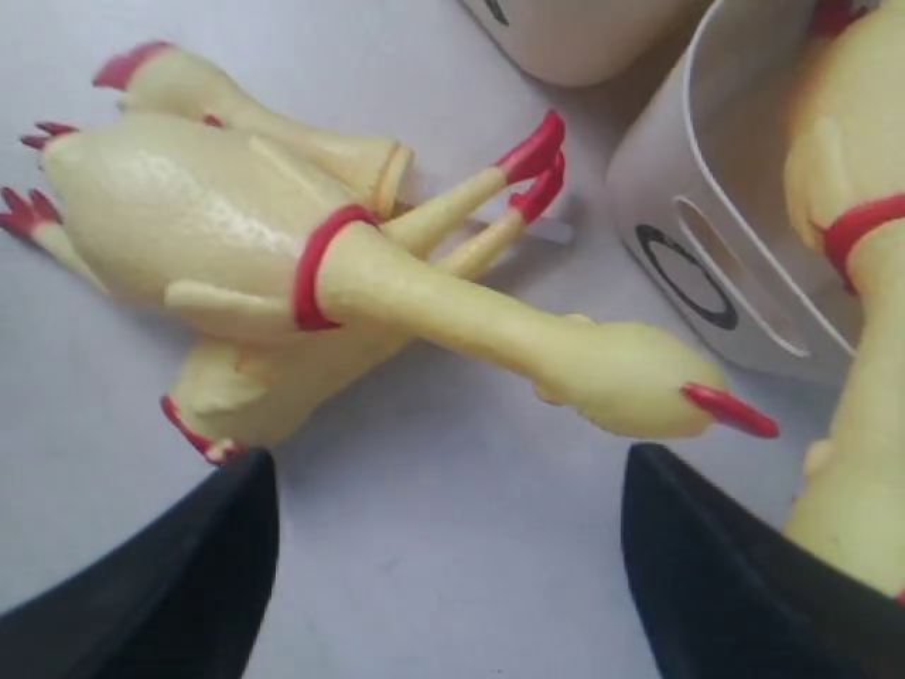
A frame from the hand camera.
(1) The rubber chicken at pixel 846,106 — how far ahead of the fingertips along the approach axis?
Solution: 0.173 meters
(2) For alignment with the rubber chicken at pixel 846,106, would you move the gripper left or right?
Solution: right
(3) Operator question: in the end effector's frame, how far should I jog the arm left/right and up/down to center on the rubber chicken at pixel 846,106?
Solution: right: 0.152 meters and up: 0.052 meters
